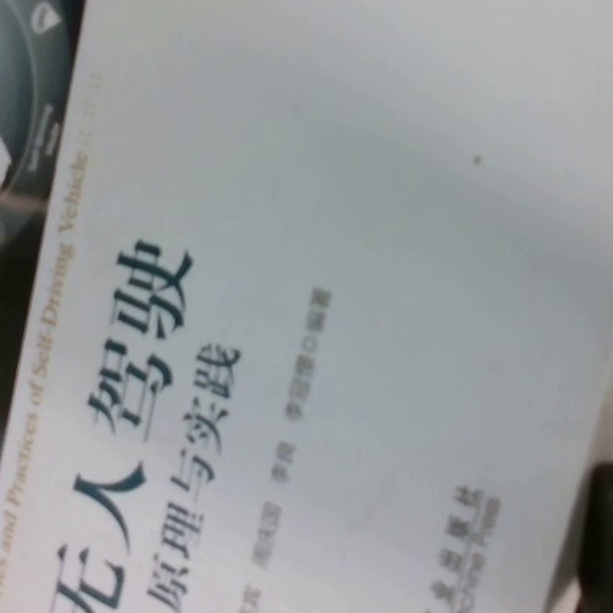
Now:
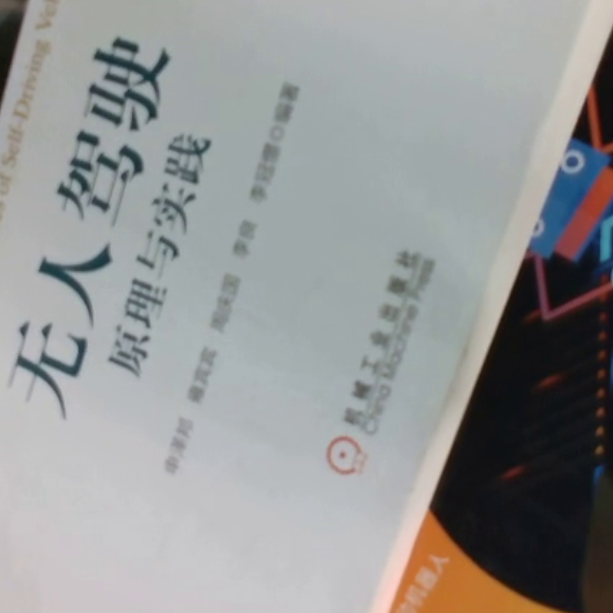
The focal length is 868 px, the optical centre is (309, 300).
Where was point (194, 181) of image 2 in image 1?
[225, 396]
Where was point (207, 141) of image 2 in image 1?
[236, 352]
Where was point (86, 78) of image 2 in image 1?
[111, 282]
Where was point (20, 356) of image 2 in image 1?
[60, 582]
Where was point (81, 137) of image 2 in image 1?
[108, 345]
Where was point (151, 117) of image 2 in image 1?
[177, 324]
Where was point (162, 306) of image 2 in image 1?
[200, 534]
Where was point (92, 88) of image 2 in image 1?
[117, 293]
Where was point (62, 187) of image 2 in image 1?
[92, 398]
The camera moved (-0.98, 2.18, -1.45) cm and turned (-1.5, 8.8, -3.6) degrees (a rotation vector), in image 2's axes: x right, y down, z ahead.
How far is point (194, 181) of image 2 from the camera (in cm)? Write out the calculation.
Match in image 1: (225, 396)
Lens distortion: small
Without the rotation = (225, 396) rotated by (1.5, -8.8, 3.6) degrees = (82, 366)
Disparity in y = 366 − 181 = 185 px
Pixels from centre = 366 − 300 = 66 px
Depth = (focal length × move down − pixels from centre × move ahead) ÷ disparity = (868 × 2.18 − 66 × (-1.45)) ÷ 185 = (1892.24 − (-95.7)) ÷ 185 = 1987.94 ÷ 185 = 10.7 cm
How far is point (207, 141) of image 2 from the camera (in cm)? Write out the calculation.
Match in image 1: (236, 352)
Lens distortion: small
Without the rotation = (236, 352) rotated by (1.5, -8.8, 3.6) degrees = (97, 321)
Disparity in y = 321 − 141 = 180 px
Pixels from centre = 321 − 300 = 21 px
Depth = (focal length × move down − pixels from centre × move ahead) ÷ disparity = (868 × 2.18 − 21 × (-1.45)) ÷ 180 = (1892.24 − (-30.45)) ÷ 180 = 1922.69 ÷ 180 = 10.7 cm
